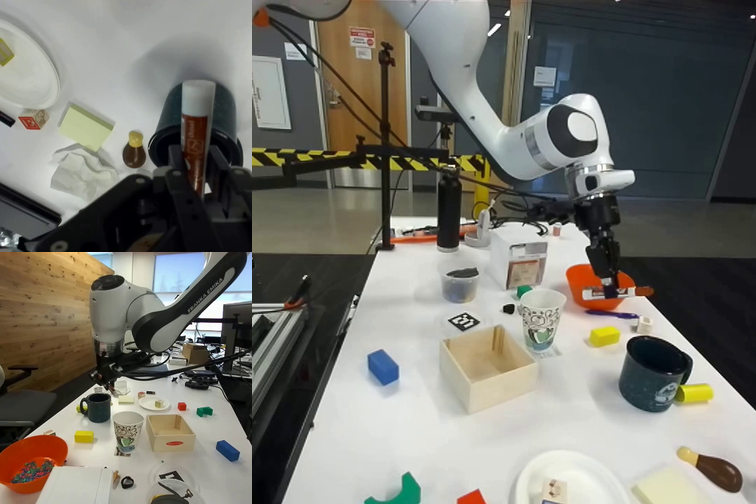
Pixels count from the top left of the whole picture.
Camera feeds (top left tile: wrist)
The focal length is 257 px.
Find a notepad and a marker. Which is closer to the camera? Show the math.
Notepad: at (84, 127), depth ≈ 42.8 cm
Marker: at (197, 129), depth ≈ 14.6 cm
Compare the depths: 14.6 < 42.8
Answer: marker
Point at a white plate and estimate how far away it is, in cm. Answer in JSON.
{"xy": [32, 79], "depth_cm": 39.1}
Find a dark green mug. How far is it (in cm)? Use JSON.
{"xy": [224, 105], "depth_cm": 29.2}
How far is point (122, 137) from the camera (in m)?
0.443
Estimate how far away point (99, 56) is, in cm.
33.3
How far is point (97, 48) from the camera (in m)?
0.325
